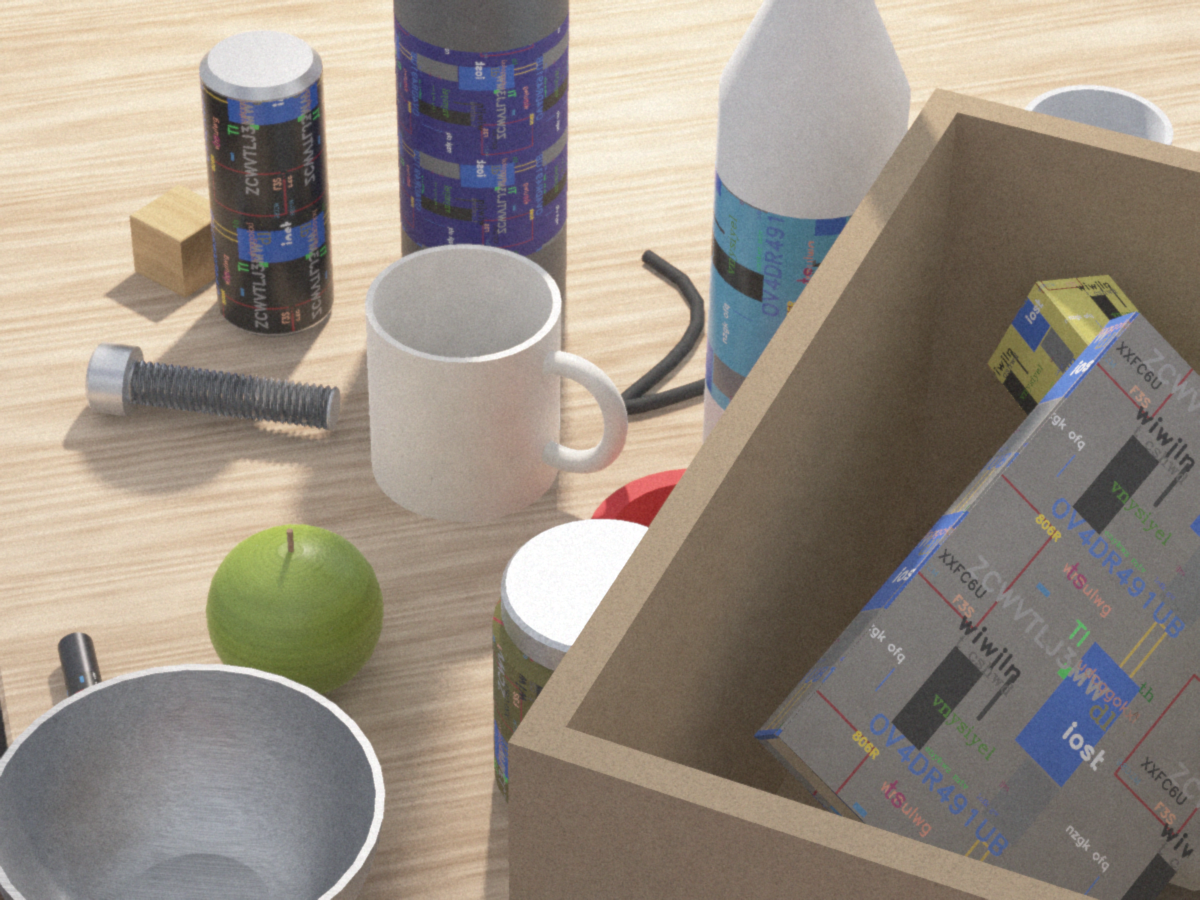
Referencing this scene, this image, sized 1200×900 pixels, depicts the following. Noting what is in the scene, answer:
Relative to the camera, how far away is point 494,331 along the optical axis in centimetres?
133.8

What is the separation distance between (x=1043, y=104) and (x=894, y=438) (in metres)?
0.237

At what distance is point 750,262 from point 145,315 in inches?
12.45

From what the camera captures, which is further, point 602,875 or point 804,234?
point 804,234

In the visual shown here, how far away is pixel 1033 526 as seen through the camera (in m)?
1.051

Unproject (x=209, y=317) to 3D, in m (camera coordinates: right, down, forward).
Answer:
(-0.178, -0.060, 1.413)

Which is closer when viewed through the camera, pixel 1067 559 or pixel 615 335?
pixel 1067 559

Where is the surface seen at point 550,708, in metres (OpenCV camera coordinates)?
(-0.014, 0.076, 0.910)

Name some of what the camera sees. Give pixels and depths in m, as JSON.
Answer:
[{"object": "can", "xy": [268, 182], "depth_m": 1.343}, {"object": "mug", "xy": [474, 407], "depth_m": 1.268}]

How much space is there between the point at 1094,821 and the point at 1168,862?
0.031 metres

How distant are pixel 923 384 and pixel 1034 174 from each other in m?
0.111

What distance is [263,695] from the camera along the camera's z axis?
1.151 metres

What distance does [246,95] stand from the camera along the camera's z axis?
1.317 m

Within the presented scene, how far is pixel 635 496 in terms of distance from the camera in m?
1.285

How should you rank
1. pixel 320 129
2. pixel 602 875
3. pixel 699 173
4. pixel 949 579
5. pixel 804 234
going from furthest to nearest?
pixel 699 173, pixel 320 129, pixel 804 234, pixel 949 579, pixel 602 875

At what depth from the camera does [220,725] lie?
1.161 metres

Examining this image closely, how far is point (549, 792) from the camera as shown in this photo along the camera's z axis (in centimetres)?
90.5

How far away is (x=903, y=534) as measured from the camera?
1.272 m
